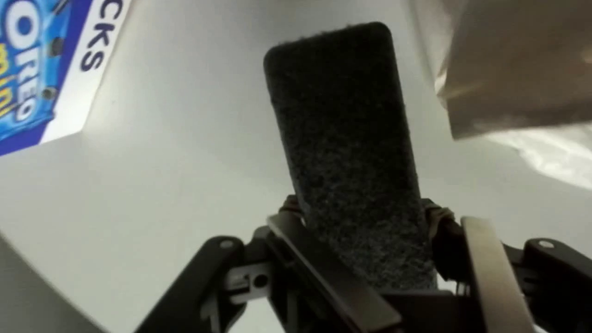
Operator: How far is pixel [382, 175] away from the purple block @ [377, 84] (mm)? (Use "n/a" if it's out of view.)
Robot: n/a
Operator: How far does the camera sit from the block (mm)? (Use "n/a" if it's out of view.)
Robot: 133
